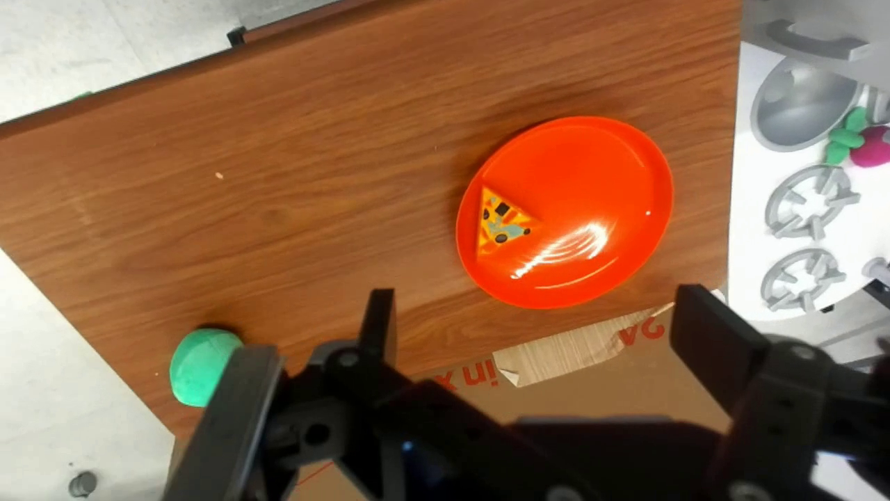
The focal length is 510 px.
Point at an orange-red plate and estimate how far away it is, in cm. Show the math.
Pixel: (592, 166)
Endpoints: (462, 263), (667, 161)
Apparent size = sqrt((667 - 462)^2 + (263 - 161)^2) = 229 px
Real size ≈ 19.1 cm
Depth = focal length * real size / apparent size = 510 * 19.1 / 229 = 42.5 cm
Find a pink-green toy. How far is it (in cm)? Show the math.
Pixel: (868, 148)
Endpoints: (857, 108), (857, 165)
Apparent size = 165 - 108 = 57 px
Real size ≈ 9.2 cm
Depth = focal length * real size / apparent size = 510 * 9.2 / 57 = 82.3 cm
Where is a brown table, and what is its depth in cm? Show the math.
Pixel: (293, 153)
Endpoints: (37, 286), (733, 96)
Apparent size = sqrt((733 - 37)^2 + (286 - 96)^2) = 721 px
Real size ≈ 59.1 cm
Depth = focal length * real size / apparent size = 510 * 59.1 / 721 = 41.8 cm
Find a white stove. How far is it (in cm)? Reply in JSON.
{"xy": [747, 268], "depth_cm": 94.0}
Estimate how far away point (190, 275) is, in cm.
43.9
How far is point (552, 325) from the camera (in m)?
0.542
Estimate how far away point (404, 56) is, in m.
0.366
